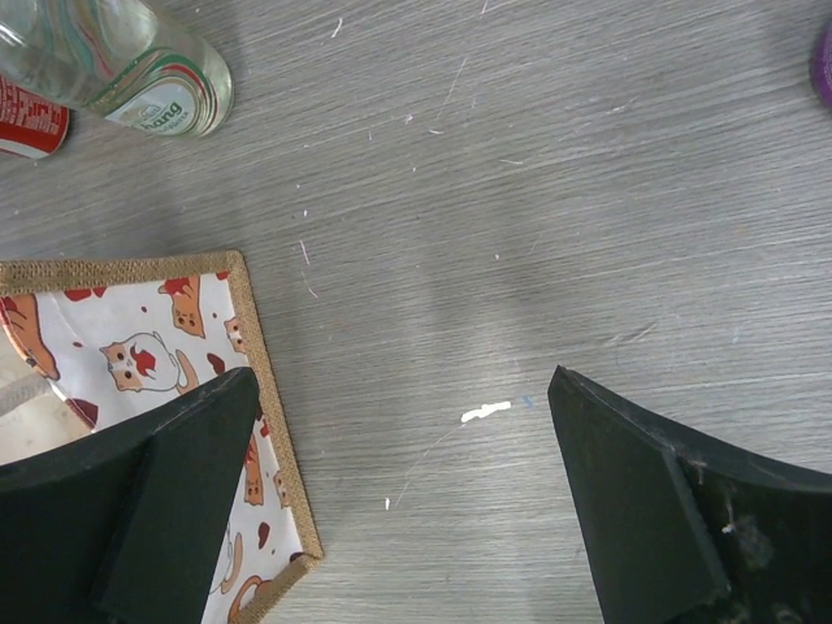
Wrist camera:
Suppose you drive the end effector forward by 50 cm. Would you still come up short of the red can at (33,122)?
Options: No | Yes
No
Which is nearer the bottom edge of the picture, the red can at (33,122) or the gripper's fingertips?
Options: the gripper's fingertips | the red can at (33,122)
the gripper's fingertips
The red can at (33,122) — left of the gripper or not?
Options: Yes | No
Yes
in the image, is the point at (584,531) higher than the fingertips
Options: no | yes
no
